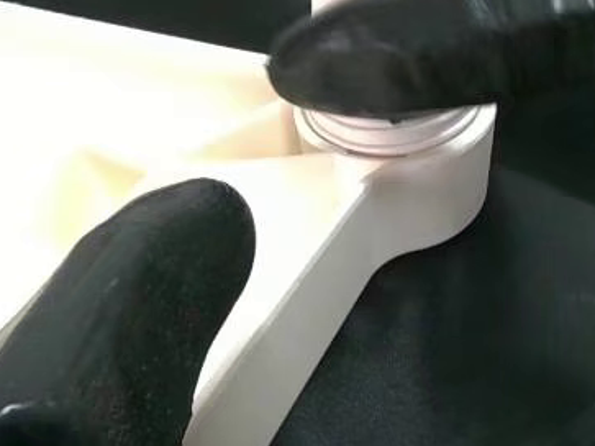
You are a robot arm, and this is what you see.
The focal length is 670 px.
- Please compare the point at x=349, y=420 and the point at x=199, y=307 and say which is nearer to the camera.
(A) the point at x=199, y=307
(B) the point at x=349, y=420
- A
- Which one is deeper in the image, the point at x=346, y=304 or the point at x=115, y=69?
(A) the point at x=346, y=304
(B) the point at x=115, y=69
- B
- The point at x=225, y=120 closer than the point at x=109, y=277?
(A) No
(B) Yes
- A
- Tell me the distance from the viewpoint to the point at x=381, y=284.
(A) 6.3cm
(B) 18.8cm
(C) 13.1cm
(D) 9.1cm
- B
